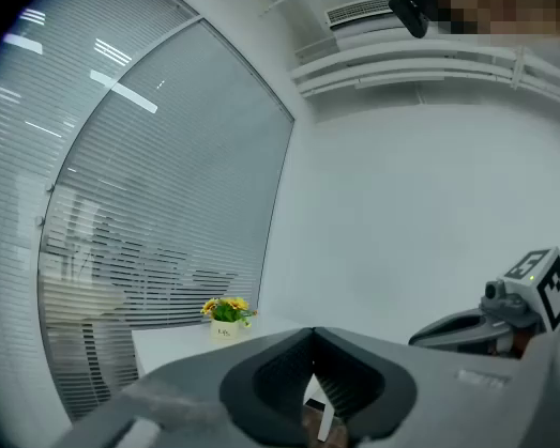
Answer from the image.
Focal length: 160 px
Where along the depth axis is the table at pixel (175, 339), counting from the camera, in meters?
about 0.483m
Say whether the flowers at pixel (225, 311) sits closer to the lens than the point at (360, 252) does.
yep
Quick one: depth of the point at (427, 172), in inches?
about 29.5in
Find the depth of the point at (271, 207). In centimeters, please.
about 117.7cm
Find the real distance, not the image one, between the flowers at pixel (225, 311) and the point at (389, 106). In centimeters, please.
about 185.6cm
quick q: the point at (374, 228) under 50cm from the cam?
nope
